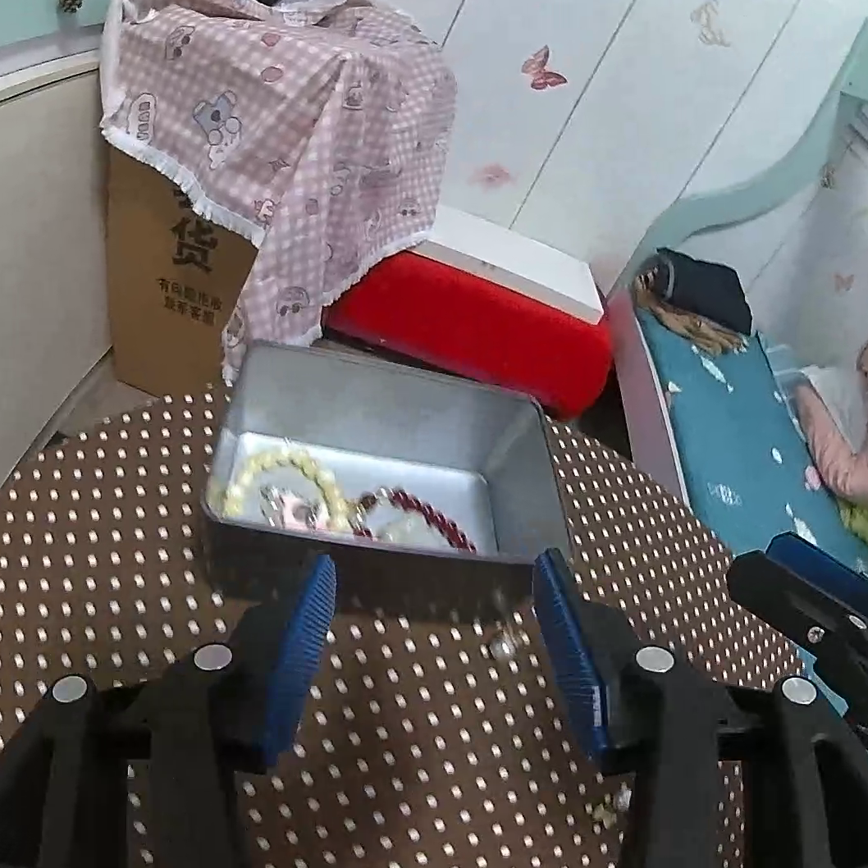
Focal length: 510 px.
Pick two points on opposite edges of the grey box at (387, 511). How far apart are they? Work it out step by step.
Physical span: about 11.1 cm
Opposite edges: (376, 611), (405, 367)
Span in the image = sqrt((405 - 376)^2 + (611 - 367)^2) = 246 px
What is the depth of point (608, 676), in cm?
7.4
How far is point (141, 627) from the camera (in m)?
0.178
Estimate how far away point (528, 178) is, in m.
1.328
